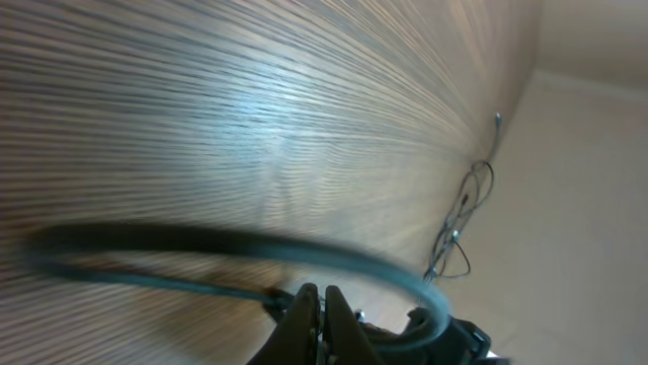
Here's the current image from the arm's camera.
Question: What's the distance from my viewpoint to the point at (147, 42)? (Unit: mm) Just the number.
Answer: 79

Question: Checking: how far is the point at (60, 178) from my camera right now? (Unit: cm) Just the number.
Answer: 7.5

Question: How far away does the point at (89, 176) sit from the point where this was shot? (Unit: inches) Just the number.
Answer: 3.2

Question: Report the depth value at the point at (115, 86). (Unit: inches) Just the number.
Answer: 3.1

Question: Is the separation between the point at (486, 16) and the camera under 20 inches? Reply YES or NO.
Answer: YES

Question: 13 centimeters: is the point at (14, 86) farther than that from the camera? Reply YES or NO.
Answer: NO

